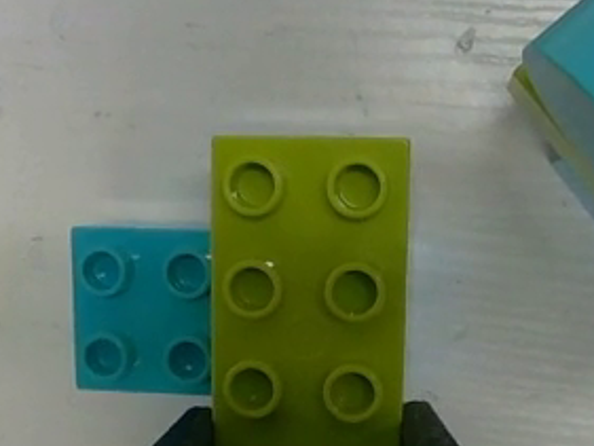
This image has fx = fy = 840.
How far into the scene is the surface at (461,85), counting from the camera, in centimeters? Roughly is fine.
It's roughly 17 centimeters from the lens.
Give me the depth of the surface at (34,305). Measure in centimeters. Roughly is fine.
Close to 18 centimeters.
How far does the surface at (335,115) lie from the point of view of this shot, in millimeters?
Somewhere near 170 millimeters.
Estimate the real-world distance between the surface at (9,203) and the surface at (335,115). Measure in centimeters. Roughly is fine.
It's about 7 centimeters.
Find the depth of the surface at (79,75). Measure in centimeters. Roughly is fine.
Roughly 18 centimeters.
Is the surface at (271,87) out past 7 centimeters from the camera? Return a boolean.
True
